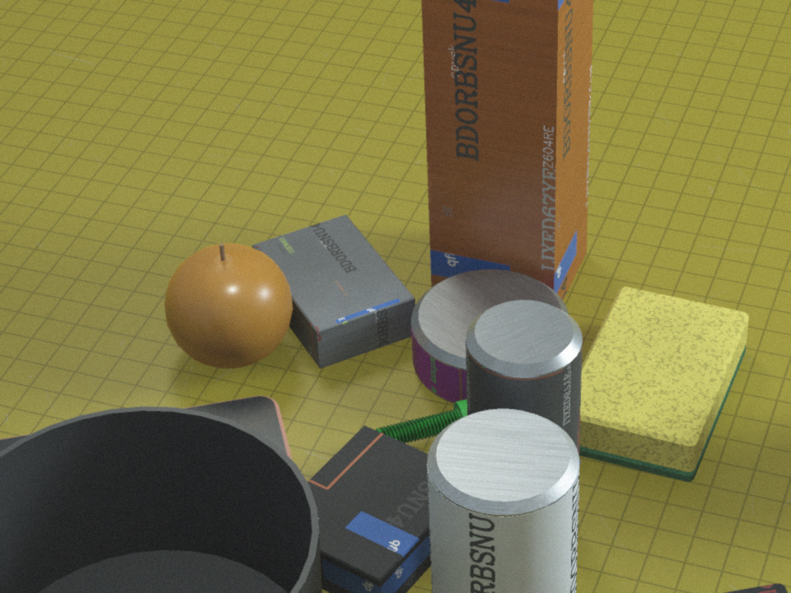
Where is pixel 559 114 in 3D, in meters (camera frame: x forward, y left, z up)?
(1.050, -0.085, 0.095)

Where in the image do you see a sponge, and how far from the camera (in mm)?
[658, 381], 1049 mm

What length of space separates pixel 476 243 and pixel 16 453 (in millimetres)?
305

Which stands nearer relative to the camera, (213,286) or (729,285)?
(213,286)

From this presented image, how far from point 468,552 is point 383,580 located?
0.090 meters

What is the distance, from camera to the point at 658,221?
1.202m

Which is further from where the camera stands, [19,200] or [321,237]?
[19,200]

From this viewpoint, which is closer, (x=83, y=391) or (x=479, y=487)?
(x=479, y=487)

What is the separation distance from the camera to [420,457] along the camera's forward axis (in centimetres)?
101.2

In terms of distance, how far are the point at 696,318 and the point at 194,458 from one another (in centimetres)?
29.4

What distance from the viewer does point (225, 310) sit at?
1070 mm

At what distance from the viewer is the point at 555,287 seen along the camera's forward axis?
1122 mm

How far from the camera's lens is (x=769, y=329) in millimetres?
1121

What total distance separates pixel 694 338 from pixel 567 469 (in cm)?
23.1

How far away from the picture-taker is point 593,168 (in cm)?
124.6

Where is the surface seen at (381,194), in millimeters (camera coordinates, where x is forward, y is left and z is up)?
(1233, 9, 62)

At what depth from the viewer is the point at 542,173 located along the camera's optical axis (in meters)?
1.073

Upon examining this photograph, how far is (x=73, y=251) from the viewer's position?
120.0cm
